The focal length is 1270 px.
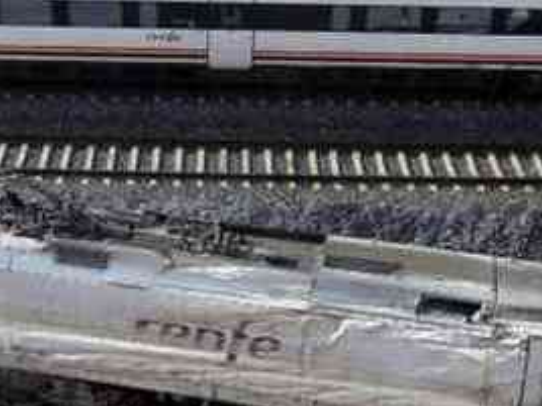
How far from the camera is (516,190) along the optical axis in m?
19.6

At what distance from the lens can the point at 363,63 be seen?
20.9m

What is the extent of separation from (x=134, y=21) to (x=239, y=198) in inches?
141

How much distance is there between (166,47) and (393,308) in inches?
318

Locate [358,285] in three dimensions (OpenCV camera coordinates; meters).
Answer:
(0.97, 0.91, 14.14)

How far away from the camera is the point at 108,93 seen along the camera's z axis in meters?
21.4

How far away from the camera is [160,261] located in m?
14.3

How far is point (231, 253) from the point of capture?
14.4m

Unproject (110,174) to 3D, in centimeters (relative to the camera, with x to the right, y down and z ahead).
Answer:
(-245, -43, 1929)

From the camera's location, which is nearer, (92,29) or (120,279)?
(120,279)

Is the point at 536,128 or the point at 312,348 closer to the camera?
the point at 312,348

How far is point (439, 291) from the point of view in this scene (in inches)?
556

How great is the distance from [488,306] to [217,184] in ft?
20.7

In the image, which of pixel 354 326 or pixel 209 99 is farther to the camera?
pixel 209 99

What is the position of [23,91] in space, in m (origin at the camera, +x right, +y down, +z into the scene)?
(-4.19, -1.88, 21.34)

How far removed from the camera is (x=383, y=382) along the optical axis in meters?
14.2

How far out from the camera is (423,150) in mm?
20408

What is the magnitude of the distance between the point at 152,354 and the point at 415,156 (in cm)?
729

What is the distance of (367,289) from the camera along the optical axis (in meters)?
14.1

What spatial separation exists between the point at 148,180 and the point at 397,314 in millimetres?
6418

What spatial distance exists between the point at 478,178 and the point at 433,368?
6.13 meters
